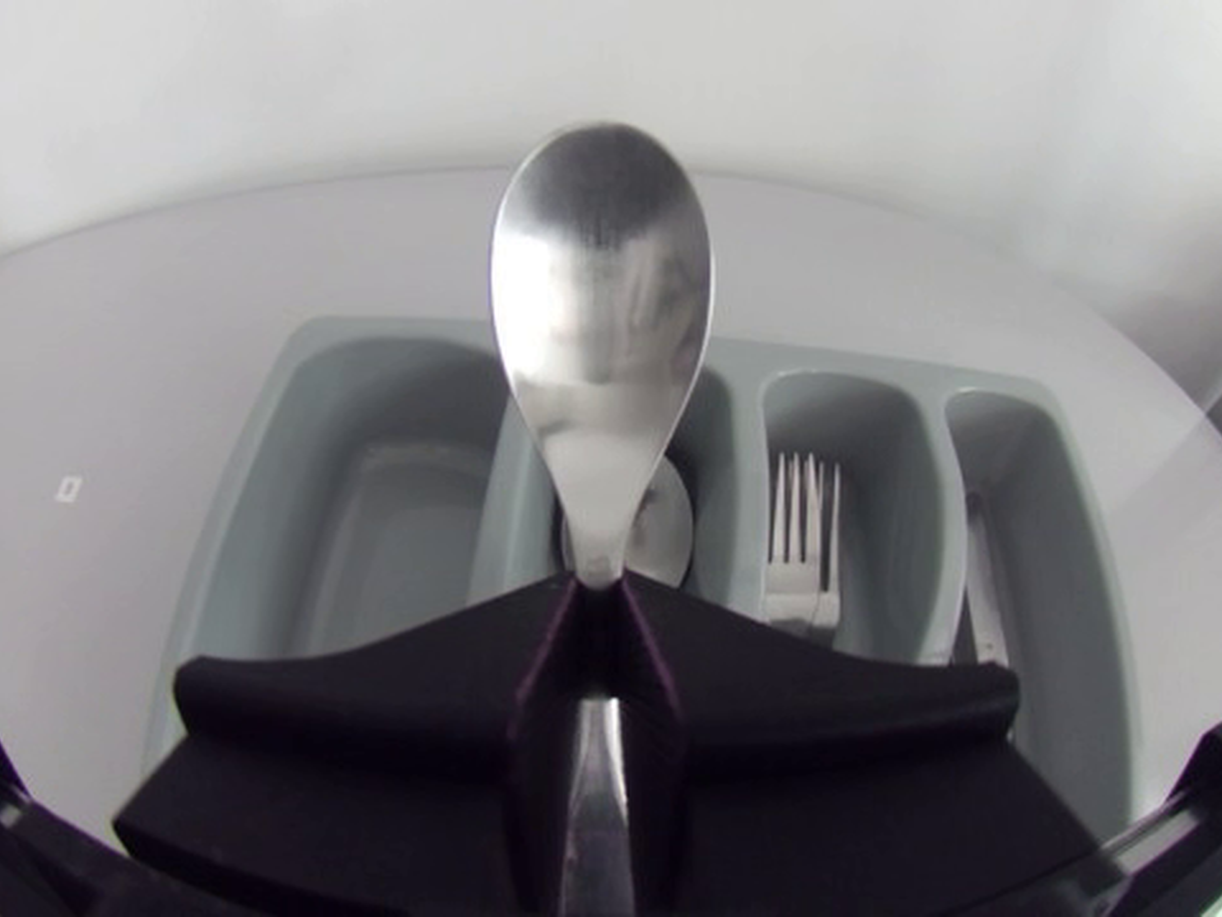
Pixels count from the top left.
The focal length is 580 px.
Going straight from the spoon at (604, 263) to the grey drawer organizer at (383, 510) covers 0.15 metres.
